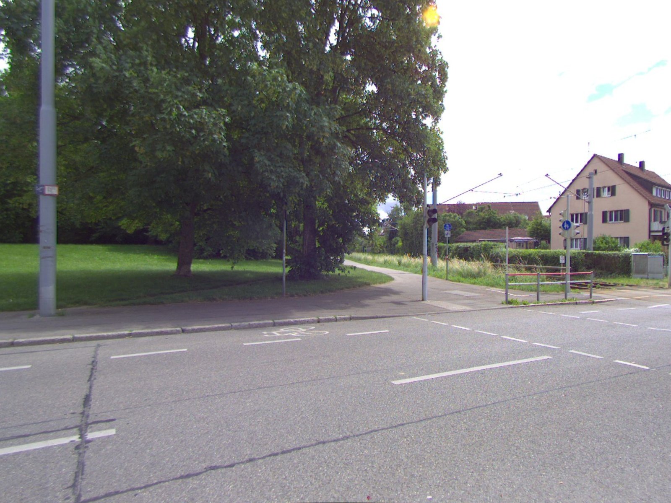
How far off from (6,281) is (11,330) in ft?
23.5

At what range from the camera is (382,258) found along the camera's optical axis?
127ft

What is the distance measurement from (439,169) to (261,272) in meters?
9.06

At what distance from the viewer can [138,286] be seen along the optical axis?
42.7ft

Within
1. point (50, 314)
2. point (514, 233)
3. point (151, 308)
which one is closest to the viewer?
point (50, 314)

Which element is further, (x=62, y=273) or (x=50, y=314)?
(x=62, y=273)

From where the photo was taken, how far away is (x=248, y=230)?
12.3 meters

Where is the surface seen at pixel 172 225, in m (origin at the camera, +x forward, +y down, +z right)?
(19.71, -1.19, -7.70)

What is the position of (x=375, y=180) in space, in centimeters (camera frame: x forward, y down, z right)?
(1359, -225, 134)

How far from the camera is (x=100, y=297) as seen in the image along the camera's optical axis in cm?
1129

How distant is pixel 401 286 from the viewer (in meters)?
16.1

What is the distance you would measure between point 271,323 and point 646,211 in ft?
160

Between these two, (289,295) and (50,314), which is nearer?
(50,314)

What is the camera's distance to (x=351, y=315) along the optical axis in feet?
32.8

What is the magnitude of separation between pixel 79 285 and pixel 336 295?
785 cm

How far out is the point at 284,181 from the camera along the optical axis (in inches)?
398

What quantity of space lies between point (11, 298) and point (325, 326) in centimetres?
803

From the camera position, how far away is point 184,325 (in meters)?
8.16

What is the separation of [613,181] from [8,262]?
174 ft

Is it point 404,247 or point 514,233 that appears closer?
point 514,233

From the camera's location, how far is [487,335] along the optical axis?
25.5 ft

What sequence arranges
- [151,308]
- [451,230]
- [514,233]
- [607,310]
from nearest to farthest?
[151,308] < [607,310] < [514,233] < [451,230]

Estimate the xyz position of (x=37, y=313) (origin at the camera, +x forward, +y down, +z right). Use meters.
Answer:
(8.86, 1.26, -6.27)
